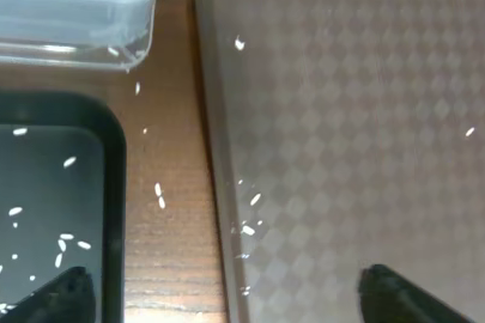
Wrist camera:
How far ahead along the tool axis is the black tray at [10, 171] from the TCP? Answer in cm. Leave out the unit.
=> 10.1
Does the black tray at [10, 171] appear on the right-hand side relative to the gripper?
=> No.
